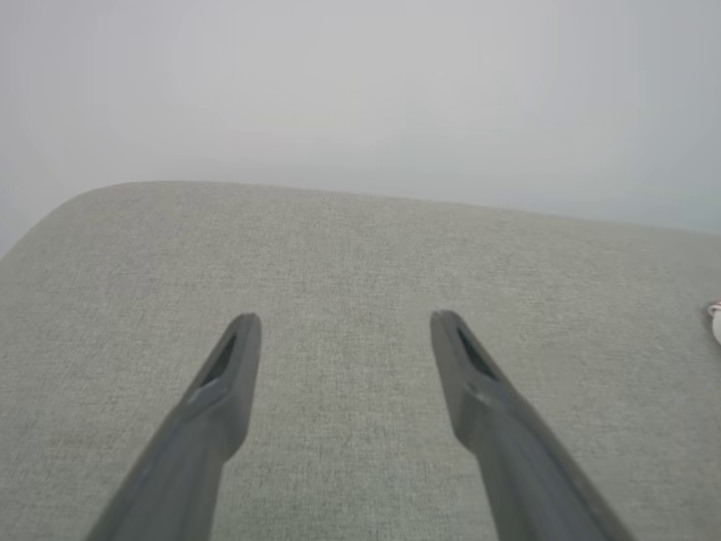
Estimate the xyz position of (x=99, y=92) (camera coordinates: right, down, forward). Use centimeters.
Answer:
(-28.8, -19.7, 45.0)

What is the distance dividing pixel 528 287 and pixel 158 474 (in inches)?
10.40

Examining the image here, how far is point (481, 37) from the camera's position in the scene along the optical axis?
0.434m

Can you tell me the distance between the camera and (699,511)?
0.624ft

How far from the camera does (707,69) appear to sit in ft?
1.529

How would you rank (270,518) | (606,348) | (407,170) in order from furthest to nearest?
(407,170)
(606,348)
(270,518)

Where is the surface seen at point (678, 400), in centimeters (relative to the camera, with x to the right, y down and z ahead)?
(17.1, 7.0, 23.0)

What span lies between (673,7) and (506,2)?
7.00 inches

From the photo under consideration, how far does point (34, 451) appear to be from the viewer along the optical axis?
18.9cm

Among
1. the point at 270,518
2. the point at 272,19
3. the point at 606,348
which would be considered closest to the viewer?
the point at 270,518

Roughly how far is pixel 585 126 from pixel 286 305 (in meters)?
0.443

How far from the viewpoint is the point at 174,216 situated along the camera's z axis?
0.335 meters

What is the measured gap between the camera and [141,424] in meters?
0.201

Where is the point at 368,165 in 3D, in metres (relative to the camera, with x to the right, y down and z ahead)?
(0.010, -0.131, 0.525)

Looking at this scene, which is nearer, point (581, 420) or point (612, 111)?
point (581, 420)

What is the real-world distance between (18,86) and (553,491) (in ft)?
1.970

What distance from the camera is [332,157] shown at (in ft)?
1.690

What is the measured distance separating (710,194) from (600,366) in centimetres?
51.0

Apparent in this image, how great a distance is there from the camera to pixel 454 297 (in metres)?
0.274

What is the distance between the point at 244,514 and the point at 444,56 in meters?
0.446

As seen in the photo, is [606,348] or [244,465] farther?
[606,348]

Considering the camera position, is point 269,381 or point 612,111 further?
point 612,111

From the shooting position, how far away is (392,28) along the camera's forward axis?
0.424 metres
